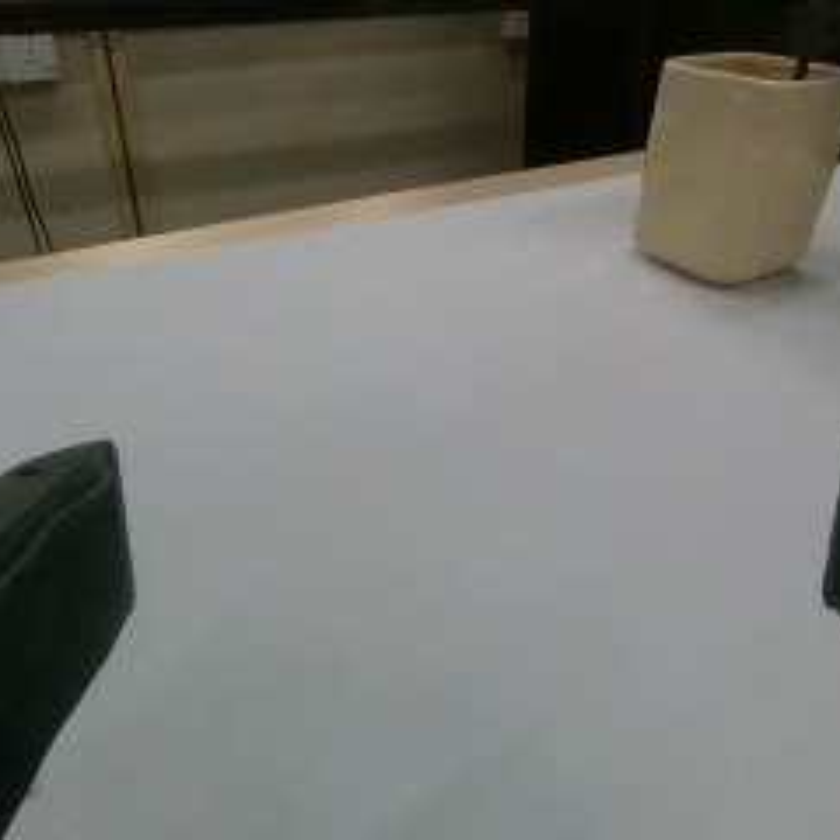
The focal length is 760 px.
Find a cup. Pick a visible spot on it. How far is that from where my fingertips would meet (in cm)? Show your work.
Where the fingertips would meet: at (468, 471), depth ≈ 11.4 cm
Cup: at (750, 124), depth ≈ 37.4 cm
Ahead = object depth - fingertip depth = 37.4 - 11.4 = 26.0 cm
Right of the fingertips ≈ 16.2 cm
Down from the fingertips ≈ -15.5 cm
Straight-line distance = √(ahead² + right² + down²) = √(26.0² + 16.2² + (-15.5)²) = 34.3 cm
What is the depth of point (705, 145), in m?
0.395
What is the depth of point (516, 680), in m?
0.208
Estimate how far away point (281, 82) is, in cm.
153.9
